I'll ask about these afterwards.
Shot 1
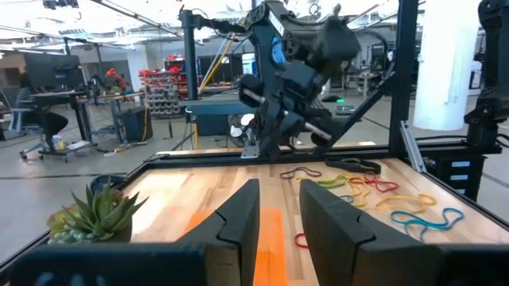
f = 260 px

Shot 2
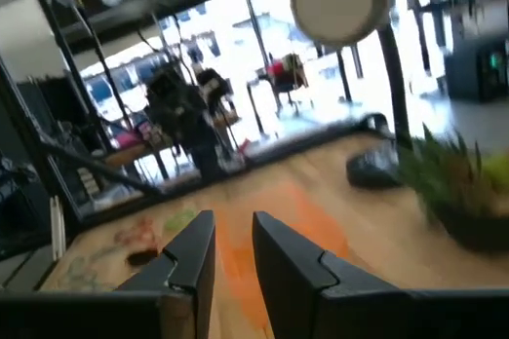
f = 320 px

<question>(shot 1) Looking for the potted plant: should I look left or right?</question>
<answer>left</answer>
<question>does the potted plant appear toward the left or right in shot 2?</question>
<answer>right</answer>
